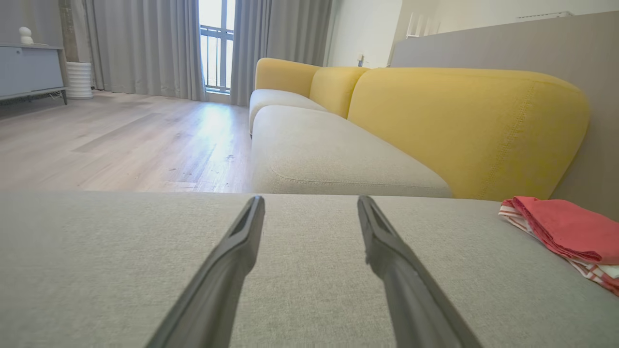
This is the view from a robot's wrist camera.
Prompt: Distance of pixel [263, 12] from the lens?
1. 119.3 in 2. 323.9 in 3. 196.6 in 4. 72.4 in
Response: 1

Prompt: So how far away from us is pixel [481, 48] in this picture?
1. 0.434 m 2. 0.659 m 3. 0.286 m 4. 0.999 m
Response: 4

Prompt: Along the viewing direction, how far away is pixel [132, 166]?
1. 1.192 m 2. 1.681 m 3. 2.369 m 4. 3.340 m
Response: 1

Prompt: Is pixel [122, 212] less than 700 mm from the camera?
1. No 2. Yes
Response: 2

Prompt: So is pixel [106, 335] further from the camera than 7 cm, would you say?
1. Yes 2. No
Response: 1

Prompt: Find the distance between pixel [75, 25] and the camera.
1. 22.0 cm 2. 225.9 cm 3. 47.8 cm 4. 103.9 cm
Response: 2

